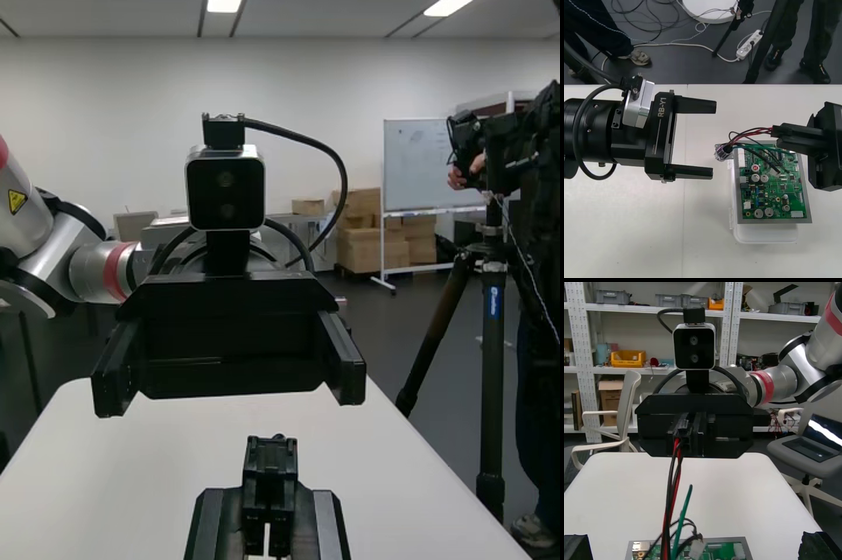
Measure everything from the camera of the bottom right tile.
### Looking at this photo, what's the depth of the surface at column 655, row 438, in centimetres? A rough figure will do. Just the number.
24

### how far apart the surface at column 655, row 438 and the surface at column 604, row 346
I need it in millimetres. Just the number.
2620

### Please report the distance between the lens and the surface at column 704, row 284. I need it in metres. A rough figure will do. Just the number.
2.71

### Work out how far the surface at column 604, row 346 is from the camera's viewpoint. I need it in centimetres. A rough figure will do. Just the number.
253

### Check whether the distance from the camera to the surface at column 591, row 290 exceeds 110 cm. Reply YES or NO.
YES

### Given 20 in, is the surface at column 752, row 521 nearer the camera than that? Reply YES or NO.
NO

